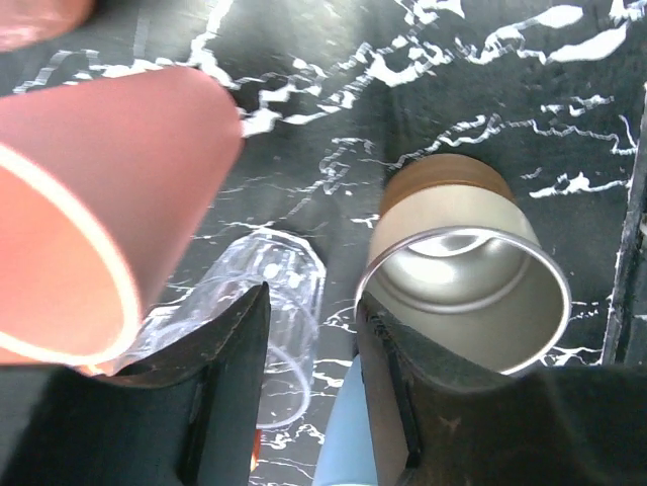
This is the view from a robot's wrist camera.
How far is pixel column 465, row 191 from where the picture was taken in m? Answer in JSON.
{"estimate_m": 0.159}
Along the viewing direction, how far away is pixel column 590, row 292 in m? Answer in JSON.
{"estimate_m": 0.230}
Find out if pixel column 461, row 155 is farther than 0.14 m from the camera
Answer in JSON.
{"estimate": true}
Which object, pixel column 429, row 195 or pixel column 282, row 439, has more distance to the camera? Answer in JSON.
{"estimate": "pixel column 282, row 439"}
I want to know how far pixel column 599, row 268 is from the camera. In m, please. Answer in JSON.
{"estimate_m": 0.220}
